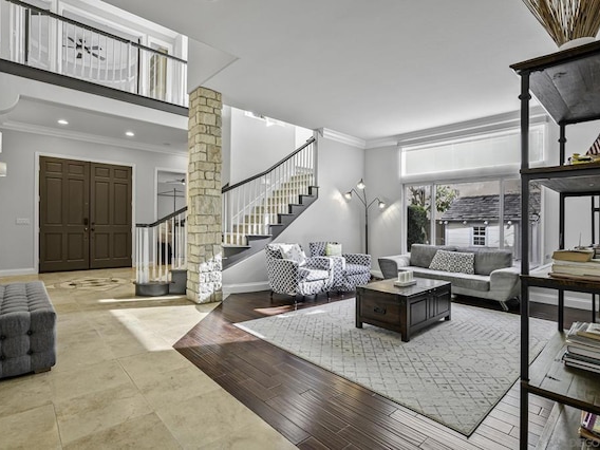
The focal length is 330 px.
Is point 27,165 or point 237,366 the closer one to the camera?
point 237,366

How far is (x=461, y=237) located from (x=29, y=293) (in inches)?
258

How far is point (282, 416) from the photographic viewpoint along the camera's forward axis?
206cm

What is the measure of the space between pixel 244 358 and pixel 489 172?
5.33 metres

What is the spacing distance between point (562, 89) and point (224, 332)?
11.1ft

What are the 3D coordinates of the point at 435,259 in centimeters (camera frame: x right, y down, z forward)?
(234, 59, 583)

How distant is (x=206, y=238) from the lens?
15.8 feet

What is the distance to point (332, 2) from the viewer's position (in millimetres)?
2881

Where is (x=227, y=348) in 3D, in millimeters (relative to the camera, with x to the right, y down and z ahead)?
(-693, 1173, 3149)

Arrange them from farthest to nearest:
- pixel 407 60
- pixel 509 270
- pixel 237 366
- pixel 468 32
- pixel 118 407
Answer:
1. pixel 509 270
2. pixel 407 60
3. pixel 468 32
4. pixel 237 366
5. pixel 118 407

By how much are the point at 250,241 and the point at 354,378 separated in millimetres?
3444

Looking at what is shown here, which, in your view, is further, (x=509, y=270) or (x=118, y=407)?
(x=509, y=270)

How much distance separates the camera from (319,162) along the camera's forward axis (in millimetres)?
6731

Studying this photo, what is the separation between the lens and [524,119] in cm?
147

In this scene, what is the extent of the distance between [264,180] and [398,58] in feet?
11.4

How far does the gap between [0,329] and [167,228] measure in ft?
10.0

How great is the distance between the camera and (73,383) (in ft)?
7.86

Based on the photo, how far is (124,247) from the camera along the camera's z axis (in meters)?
8.03

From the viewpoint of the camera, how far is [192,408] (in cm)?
212

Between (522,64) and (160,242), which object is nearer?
(522,64)

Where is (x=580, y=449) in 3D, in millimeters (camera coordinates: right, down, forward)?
(1223, 981, 1494)

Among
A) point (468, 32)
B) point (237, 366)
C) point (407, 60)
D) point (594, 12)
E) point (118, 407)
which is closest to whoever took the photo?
point (594, 12)

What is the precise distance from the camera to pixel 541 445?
171 cm
